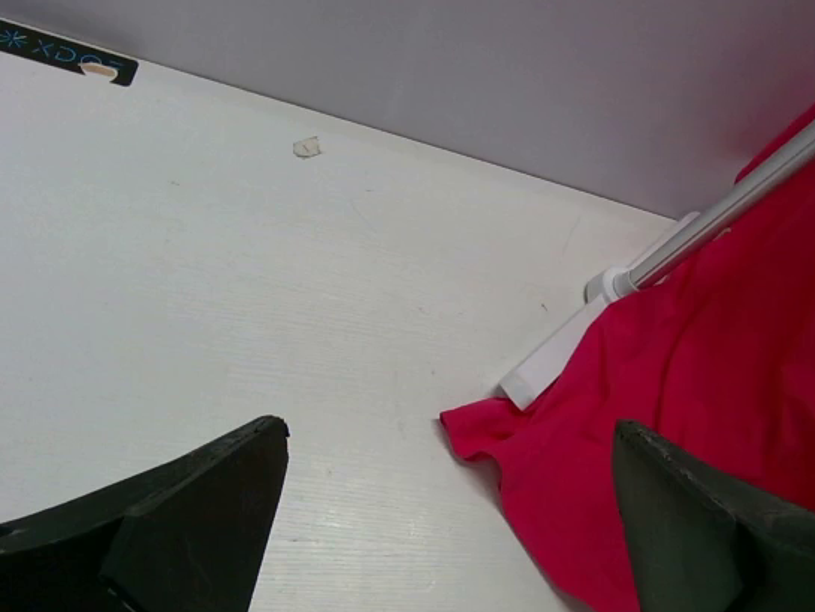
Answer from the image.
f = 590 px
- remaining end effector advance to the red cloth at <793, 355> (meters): 0.226
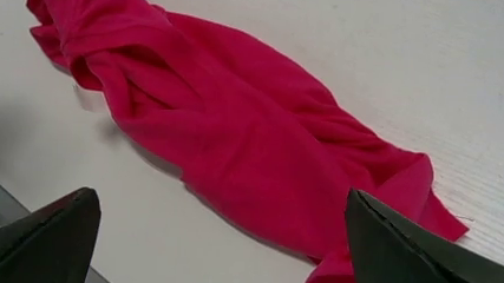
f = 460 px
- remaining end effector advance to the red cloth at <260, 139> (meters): 0.155
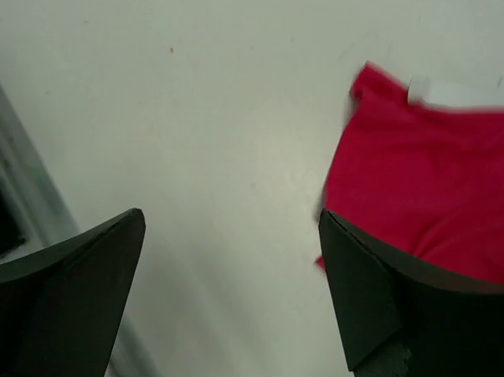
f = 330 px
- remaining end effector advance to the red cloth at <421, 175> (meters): 0.158
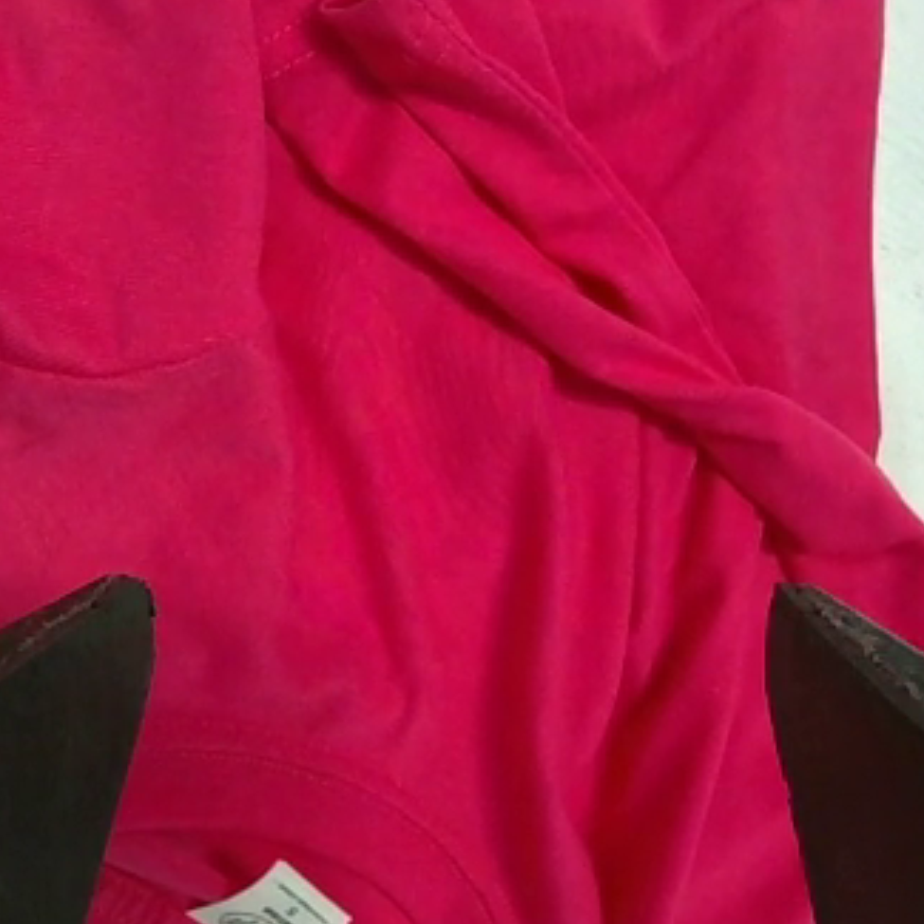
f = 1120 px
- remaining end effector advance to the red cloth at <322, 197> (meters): 0.136
